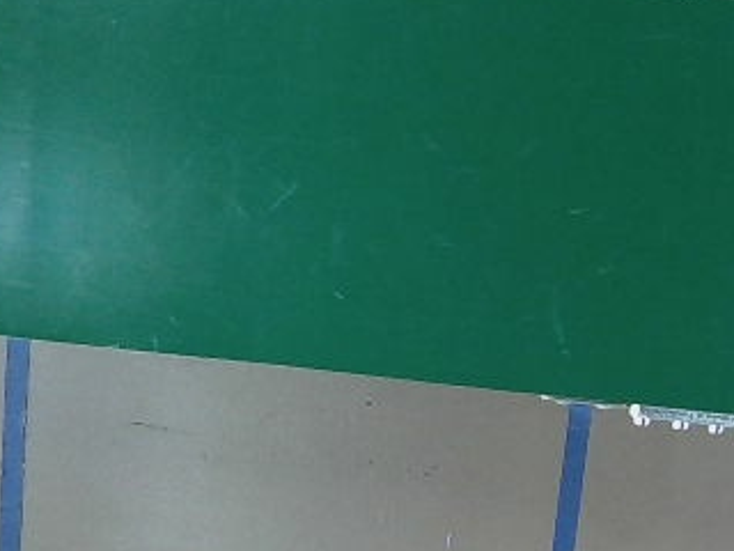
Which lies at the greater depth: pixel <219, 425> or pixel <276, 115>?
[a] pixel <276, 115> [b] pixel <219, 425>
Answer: [b] pixel <219, 425>
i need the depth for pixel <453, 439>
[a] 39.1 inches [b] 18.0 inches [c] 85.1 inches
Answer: [b] 18.0 inches
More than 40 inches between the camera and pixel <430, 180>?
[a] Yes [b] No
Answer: [b] No
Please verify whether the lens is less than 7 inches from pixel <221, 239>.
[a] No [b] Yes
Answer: [a] No
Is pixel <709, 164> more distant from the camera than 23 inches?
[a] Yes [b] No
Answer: [b] No
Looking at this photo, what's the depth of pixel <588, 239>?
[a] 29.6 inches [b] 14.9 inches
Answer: [b] 14.9 inches
